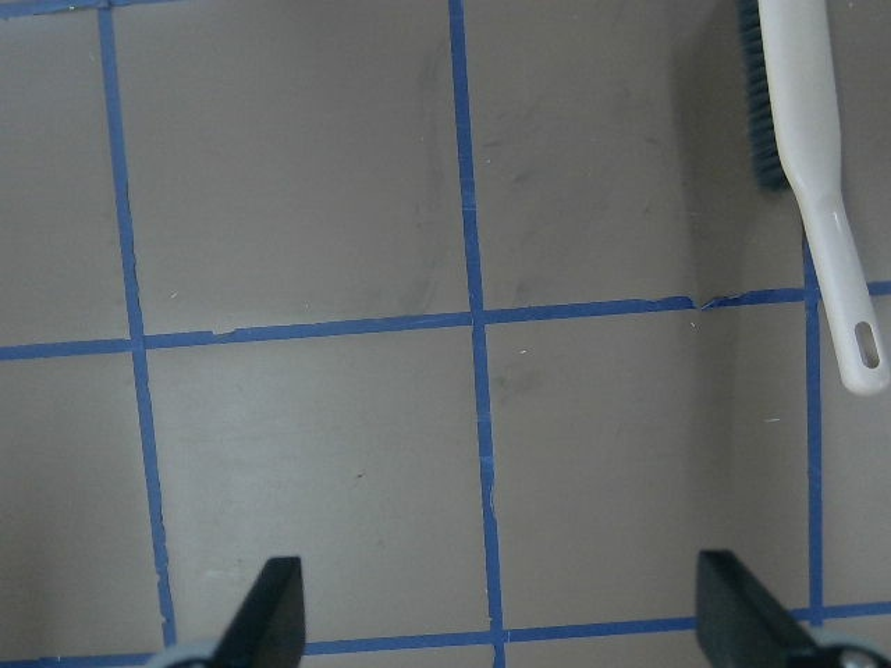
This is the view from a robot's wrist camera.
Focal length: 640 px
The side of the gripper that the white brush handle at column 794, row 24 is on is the right.
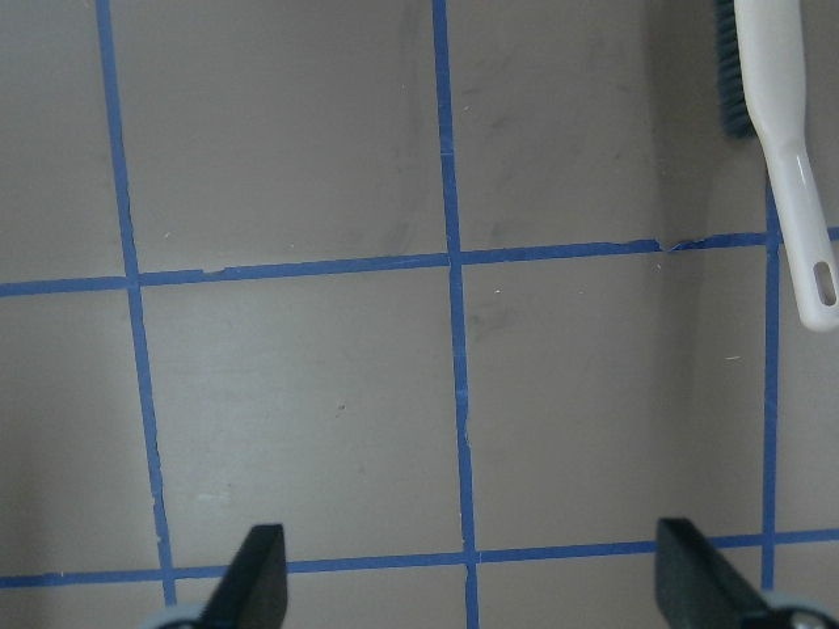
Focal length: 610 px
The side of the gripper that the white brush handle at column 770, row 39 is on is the right.
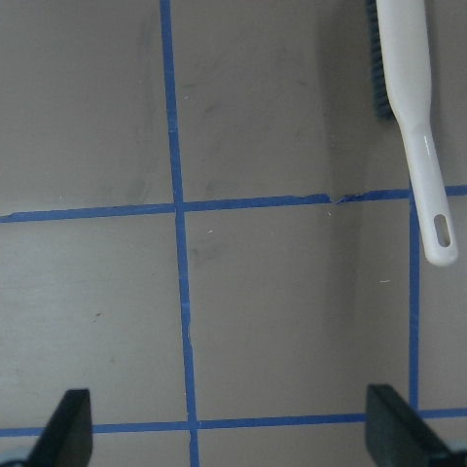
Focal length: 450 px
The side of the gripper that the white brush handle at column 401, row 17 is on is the right.
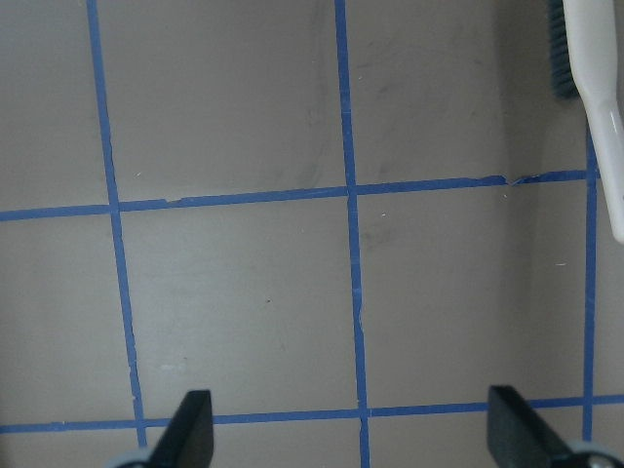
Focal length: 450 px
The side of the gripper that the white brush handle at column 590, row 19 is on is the right.
